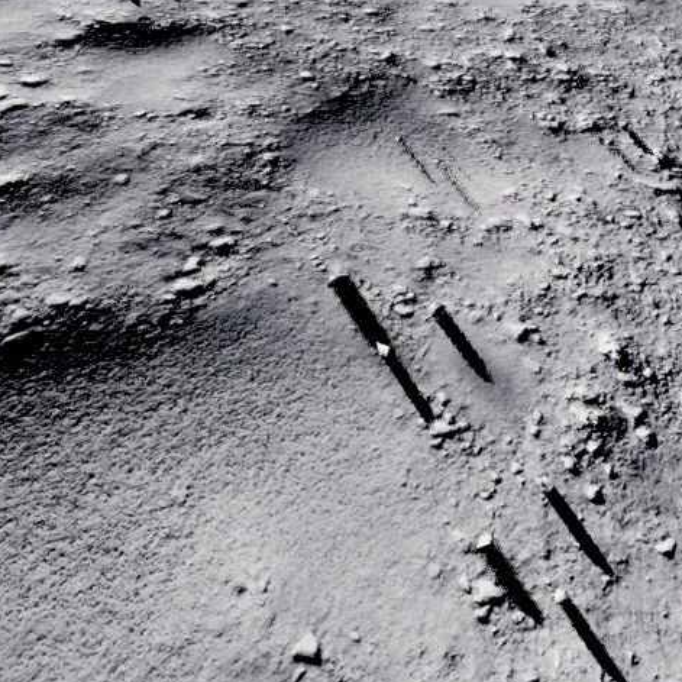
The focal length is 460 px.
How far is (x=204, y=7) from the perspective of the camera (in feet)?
8.32

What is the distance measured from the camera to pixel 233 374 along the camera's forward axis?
1224 millimetres

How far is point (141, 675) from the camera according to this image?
841 mm

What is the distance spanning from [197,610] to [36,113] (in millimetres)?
1920

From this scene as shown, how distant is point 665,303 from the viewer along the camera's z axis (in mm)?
1579

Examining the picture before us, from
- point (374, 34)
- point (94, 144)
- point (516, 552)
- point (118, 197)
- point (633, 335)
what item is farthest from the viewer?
point (374, 34)

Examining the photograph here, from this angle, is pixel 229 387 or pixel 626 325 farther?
pixel 626 325

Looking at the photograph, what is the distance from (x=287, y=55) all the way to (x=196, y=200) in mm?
1222

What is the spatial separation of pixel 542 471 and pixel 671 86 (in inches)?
107

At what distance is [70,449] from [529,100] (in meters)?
2.53

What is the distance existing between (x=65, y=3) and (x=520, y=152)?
8.01 ft

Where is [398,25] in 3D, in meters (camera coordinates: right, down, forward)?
(0.34, -1.88, 2.72)

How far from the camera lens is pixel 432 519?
3.49 feet

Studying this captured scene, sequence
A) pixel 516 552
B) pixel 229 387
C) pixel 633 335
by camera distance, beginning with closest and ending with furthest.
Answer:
pixel 516 552
pixel 229 387
pixel 633 335

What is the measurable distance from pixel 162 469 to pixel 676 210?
215cm

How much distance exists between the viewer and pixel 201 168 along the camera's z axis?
5.67 feet

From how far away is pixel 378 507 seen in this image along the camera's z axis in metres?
1.06

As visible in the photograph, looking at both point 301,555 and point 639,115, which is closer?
point 301,555

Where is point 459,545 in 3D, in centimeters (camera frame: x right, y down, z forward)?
(26, 45, 104)

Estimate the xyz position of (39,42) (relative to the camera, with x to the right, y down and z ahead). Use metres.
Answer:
(-1.41, -1.39, 2.11)

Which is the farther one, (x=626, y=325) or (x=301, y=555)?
(x=626, y=325)

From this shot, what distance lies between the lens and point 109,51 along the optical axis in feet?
7.02

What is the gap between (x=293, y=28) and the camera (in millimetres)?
2524
